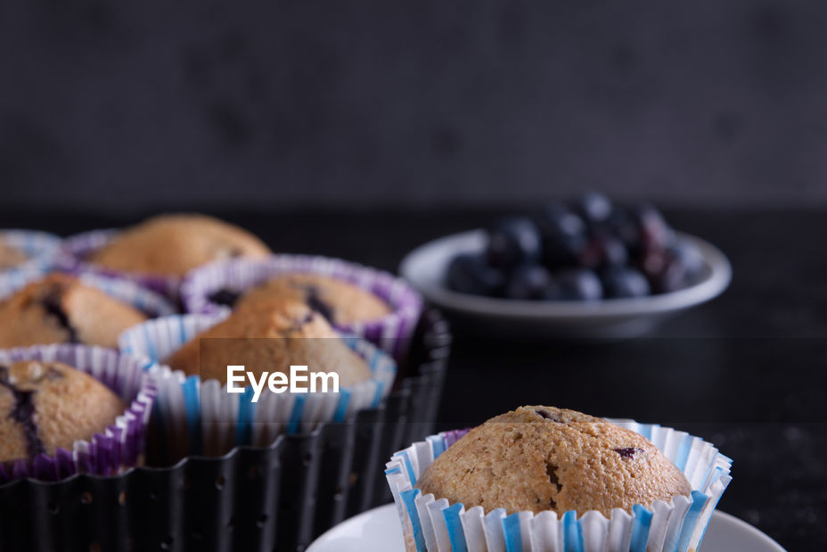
the white bowl of blueberries located at 569,272 camera range: 63 cm
depth of the white ceramic bowl located at 548,311: 60 cm
the point at 303,332 depth: 47 cm
the point at 515,474 distance from viewpoint: 35 cm
